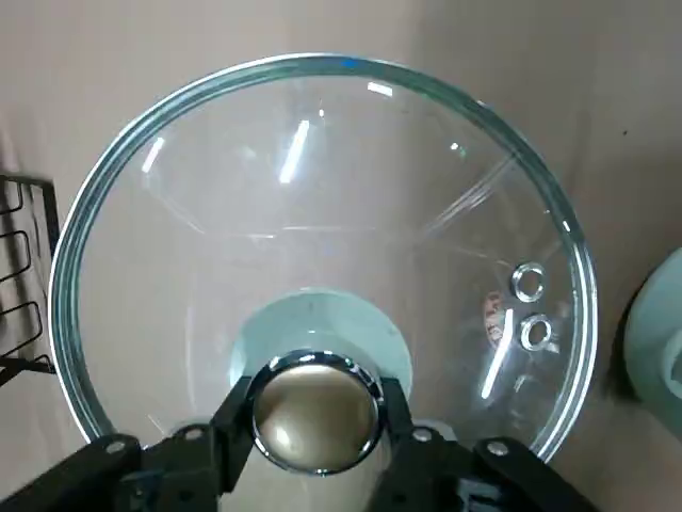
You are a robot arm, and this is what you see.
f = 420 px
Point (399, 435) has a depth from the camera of 10.8cm.
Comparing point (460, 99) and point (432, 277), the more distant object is point (432, 277).
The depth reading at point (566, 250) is 19.5cm.
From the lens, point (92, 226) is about 18.3cm away.
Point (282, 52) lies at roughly 35.5cm from the camera.
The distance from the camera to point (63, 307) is 18.5cm.
